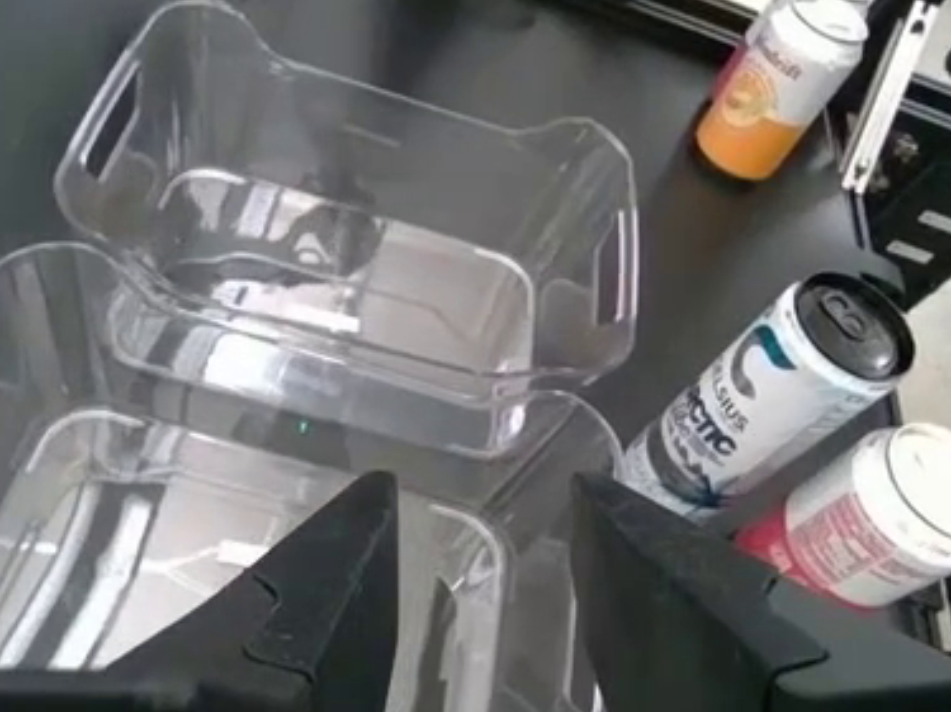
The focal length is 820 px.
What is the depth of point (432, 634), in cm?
36.8
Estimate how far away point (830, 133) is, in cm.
68.9
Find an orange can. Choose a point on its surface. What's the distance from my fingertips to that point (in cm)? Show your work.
Where the fingertips would meet: pixel (493, 517), depth ≈ 11.0 cm
Orange can: pixel (797, 64), depth ≈ 54.6 cm
Ahead = object depth − fingertip depth = 54.6 − 11.0 = 43.6 cm
Right of the fingertips ≈ 24.5 cm
Down from the fingertips ≈ -22.6 cm
Distance = √(ahead² + right² + down²) = √(43.6² + 24.5² + (-22.6)²) = 54.9 cm
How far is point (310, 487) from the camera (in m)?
0.390
